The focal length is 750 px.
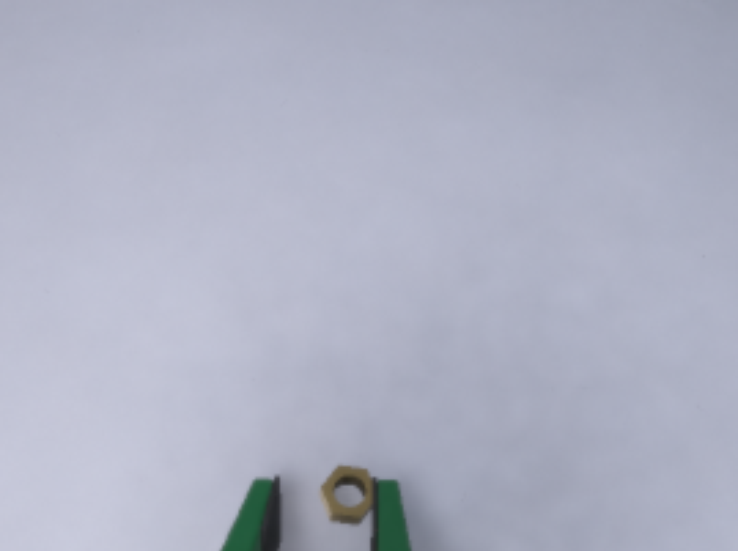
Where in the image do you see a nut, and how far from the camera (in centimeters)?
(336, 505), 18.6 centimeters

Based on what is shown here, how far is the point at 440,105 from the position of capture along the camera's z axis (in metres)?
0.29

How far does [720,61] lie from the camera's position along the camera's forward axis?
325mm

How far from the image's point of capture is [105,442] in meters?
0.20

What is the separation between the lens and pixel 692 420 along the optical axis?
21.9cm

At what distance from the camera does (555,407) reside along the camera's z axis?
0.22 m

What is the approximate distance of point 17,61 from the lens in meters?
0.28
